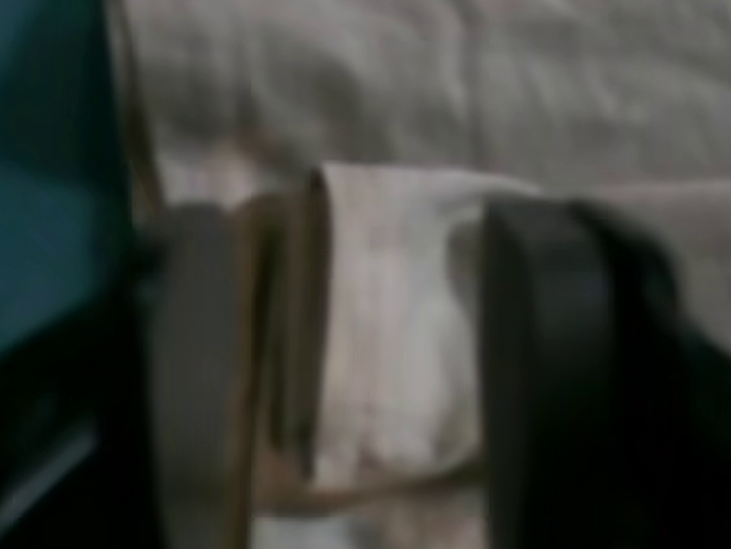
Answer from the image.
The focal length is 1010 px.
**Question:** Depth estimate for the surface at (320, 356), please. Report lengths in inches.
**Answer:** Approx. 7.1 in.

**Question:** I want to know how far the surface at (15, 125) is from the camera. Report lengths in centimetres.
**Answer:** Approx. 20.8 cm.

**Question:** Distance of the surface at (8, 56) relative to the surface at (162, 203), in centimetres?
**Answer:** Approx. 4.4 cm.

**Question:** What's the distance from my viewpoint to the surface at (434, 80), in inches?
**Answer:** Approx. 8.2 in.

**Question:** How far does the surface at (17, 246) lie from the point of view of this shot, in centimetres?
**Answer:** Approx. 20.5 cm.

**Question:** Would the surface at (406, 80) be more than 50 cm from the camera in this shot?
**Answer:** No.

